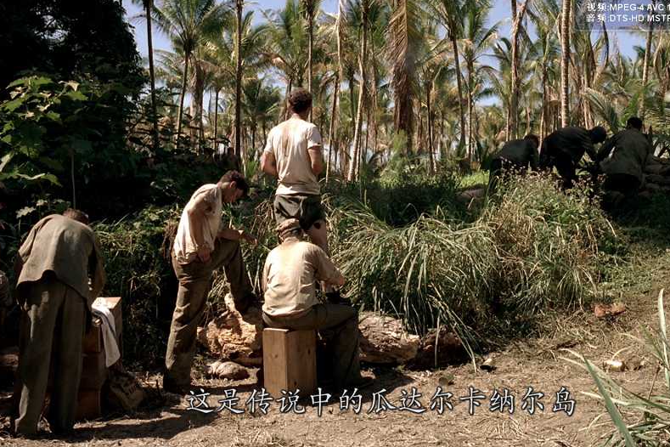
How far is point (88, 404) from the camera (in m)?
5.633
